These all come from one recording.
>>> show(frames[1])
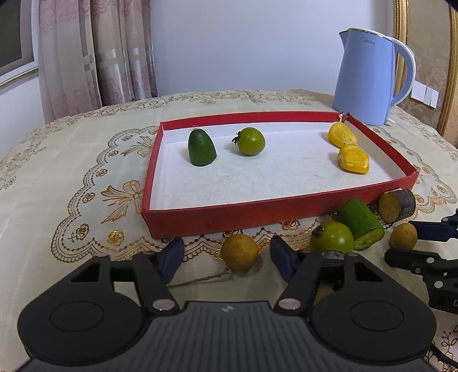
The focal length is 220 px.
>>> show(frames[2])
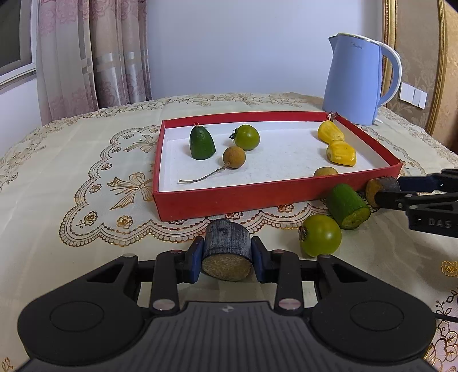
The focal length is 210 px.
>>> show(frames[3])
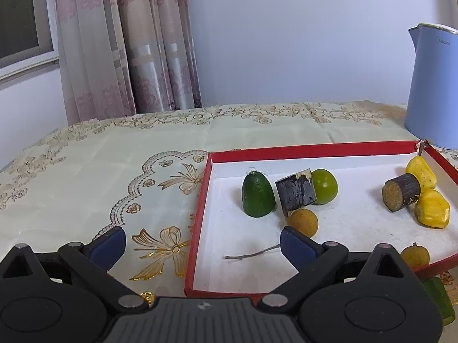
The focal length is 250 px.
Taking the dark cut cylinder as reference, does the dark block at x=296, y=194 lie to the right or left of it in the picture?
left

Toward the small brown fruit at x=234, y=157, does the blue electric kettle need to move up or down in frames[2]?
down

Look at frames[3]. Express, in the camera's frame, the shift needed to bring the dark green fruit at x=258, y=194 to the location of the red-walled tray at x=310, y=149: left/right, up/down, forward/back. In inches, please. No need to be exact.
3 inches to the right; 2 inches up; 2 inches forward

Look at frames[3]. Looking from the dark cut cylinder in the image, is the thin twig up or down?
down

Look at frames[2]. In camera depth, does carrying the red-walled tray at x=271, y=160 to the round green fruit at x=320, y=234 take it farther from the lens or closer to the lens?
closer

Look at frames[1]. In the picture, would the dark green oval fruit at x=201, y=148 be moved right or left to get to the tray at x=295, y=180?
right

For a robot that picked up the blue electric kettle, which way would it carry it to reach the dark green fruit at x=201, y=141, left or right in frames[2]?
left

